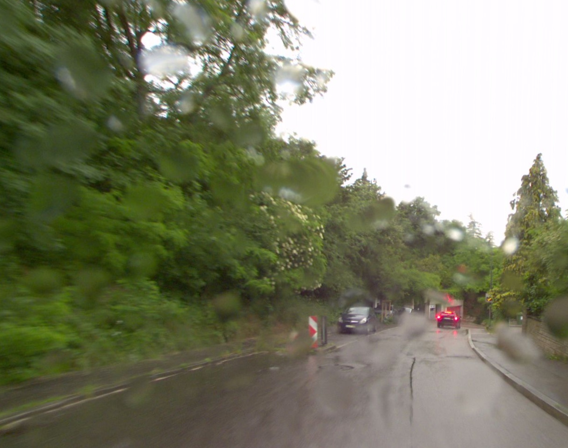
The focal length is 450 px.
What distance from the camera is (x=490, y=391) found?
7.31 meters

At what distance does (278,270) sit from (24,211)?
8.95 meters

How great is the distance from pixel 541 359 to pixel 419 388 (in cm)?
555

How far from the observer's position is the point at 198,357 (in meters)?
11.9

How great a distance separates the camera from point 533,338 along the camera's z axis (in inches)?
498

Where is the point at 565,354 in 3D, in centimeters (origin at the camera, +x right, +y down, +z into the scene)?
(705, 314, 984)

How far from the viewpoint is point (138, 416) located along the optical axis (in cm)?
1095

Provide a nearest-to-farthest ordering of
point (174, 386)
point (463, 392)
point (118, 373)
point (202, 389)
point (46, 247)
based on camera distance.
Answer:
point (463, 392) → point (118, 373) → point (46, 247) → point (174, 386) → point (202, 389)

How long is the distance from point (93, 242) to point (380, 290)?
77.5 ft

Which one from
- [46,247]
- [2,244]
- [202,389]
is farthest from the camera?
[202,389]

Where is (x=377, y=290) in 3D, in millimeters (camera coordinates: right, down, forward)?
(8087, 5520, 37299)

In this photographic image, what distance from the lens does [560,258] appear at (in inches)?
366

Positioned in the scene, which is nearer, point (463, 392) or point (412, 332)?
point (463, 392)

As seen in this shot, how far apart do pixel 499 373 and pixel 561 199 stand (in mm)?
25484

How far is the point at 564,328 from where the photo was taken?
10.1 m

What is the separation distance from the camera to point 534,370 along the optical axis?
876cm

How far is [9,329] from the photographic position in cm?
855

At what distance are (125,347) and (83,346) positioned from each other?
1057 mm

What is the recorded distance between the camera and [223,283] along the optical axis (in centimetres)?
1763

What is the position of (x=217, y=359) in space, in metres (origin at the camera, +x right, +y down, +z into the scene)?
(-1.64, 3.52, 12.10)

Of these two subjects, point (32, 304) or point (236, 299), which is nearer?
point (32, 304)

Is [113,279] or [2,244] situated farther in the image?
[113,279]

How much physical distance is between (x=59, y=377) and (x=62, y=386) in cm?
78
